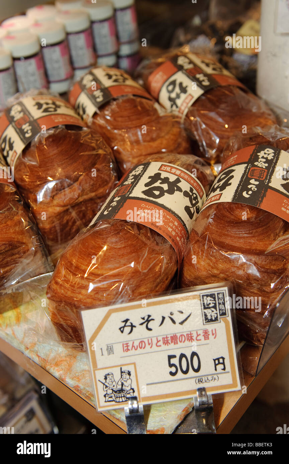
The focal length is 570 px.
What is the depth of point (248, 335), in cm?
42.2
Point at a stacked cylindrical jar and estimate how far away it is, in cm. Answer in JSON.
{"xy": [54, 54], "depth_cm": 62.6}
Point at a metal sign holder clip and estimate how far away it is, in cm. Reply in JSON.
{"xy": [204, 412], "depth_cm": 39.2}
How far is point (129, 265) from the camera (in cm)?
40.3
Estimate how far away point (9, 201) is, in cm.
46.3
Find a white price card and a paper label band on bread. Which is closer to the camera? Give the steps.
White price card: at (162, 347), depth: about 38.9 cm
Paper label band on bread: at (157, 201), depth: about 43.2 cm
Compare the depths: 38.9 < 43.2
Closer: white price card
